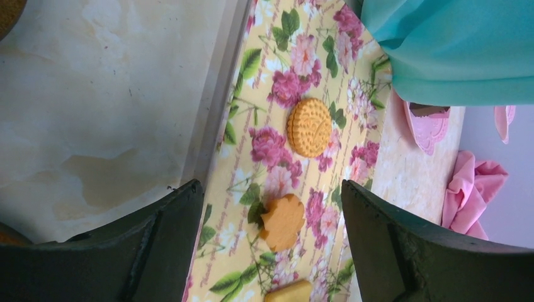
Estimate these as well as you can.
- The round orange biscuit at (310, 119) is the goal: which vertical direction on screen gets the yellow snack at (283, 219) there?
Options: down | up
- up
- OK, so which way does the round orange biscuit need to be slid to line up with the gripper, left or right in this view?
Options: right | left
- left
